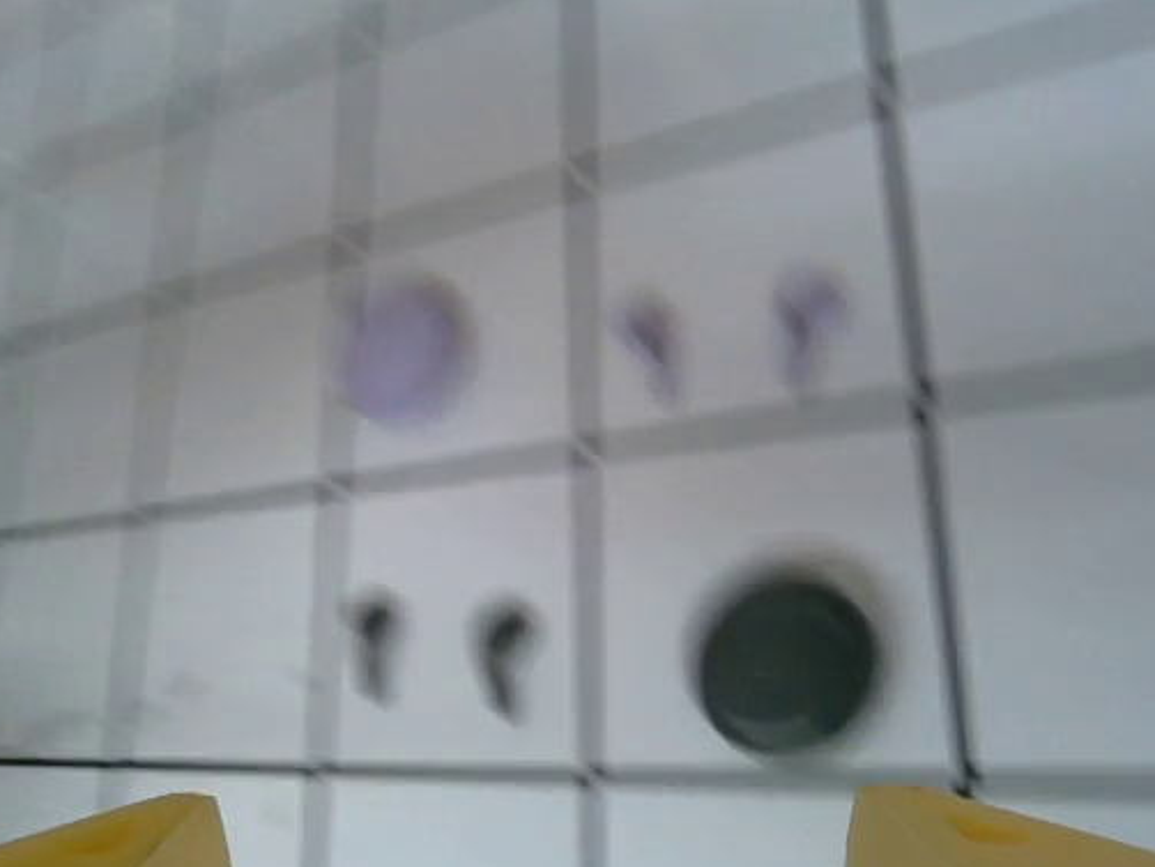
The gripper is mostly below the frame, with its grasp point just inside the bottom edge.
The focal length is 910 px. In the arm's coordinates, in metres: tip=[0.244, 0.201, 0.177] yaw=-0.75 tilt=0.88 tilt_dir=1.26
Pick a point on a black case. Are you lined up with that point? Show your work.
Black case: at (785, 661)
Spot straight below the gripper: (831, 802)
Error right in the image ~ -0.004 m
Error up in the image ~ 0.035 m
Image right, in the arm's axes = (cos(yaw), sin(yaw)) = (cos(-0.75), sin(-0.75)) = (0.732, -0.682)
Image up, in the arm's axes = (-sin(yaw), cos(yaw)) = (0.682, 0.732)
Move = error right * image right + error up * image up = -0.004 * (0.732, -0.682) + 0.035 * (0.682, 0.732) = (0.021, 0.028) m
New position = tip + move = (0.244, 0.201) + (0.021, 0.028) = (0.265, 0.229) m
Length of the move = sqrt(0.021**2 + 0.028**2) = 0.035 m
Lined up (within 0.02 m)? 0.035 >= 0.02, so no
